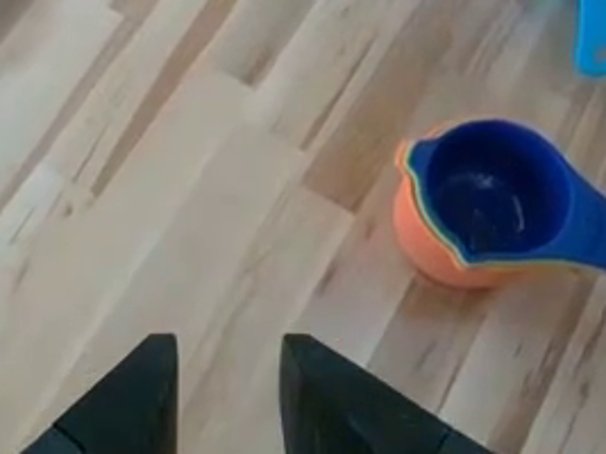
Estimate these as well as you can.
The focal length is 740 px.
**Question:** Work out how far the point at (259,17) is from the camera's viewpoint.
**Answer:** That's 487 millimeters.

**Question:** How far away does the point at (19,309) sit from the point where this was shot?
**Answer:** Estimated at 391 millimeters.

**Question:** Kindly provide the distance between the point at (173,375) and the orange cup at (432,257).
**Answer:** That's roughly 320 millimeters.

